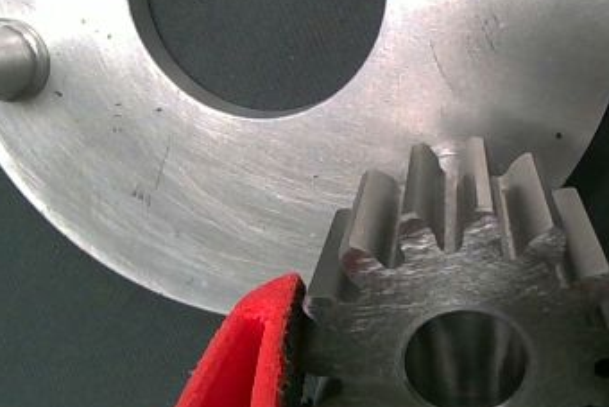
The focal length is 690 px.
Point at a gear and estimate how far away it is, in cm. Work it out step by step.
Position in the image: (468, 307)
Endpoints: (316, 271), (606, 358)
Size in the image = √((606 − 316)² + (358 − 271)²) = 303 px
Physical size ≈ 3.7 cm
Depth = focal length × physical size ÷ size in the image = 690 × 3.7 ÷ 303 = 8.4 cm
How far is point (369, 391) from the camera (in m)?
0.085
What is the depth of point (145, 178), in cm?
14.2
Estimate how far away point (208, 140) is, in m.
0.138
